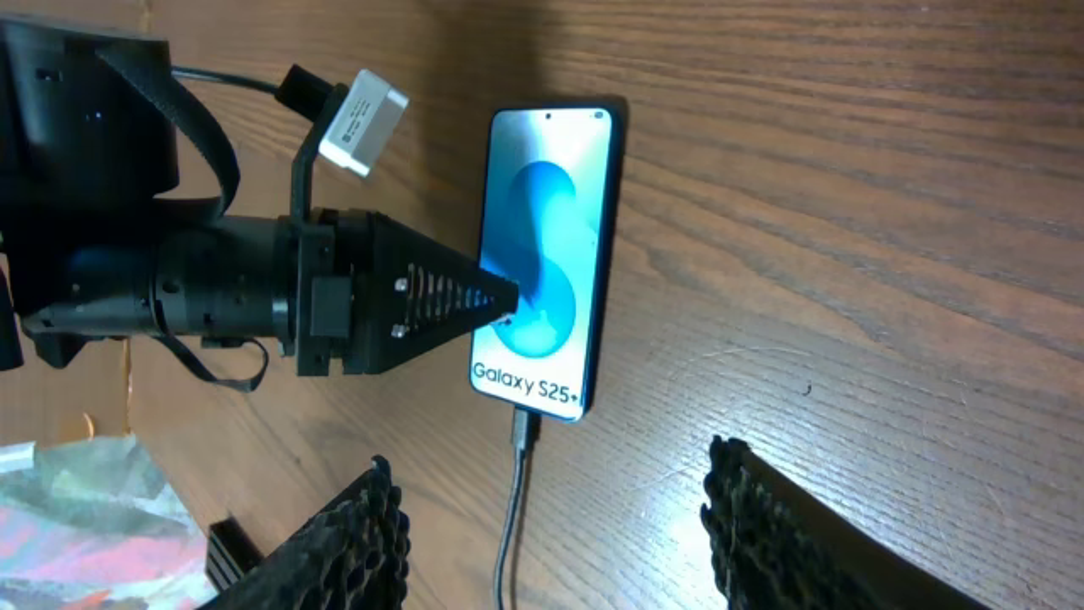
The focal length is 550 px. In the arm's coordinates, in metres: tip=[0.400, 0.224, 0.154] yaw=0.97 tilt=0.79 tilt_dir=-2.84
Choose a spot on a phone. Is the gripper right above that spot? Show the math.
Phone: pixel (554, 144)
Going straight down, the gripper lands at: (789, 399)
Error right in the image ≈ -0.106 m
Error up in the image ≈ 0.121 m
Image right, in the arm's axes = (cos(yaw), sin(yaw)) = (cos(0.97), sin(0.97)) = (0.565, 0.825)
Image up, in the arm's axes = (-sin(yaw), cos(yaw)) = (-0.825, 0.565)
Move = error right × image right + error up × image up = -0.106 × (0.565, 0.825) + 0.121 × (-0.825, 0.565) = (-0.160, -0.019) m
Target = tip + move = (0.400, 0.224) + (-0.160, -0.019) = (0.240, 0.205) m
Length of the move = √((-0.160)² + (-0.019)²) = 0.161 m
Lined up (within 0.02 m)? 0.161 ≥ 0.02, so no
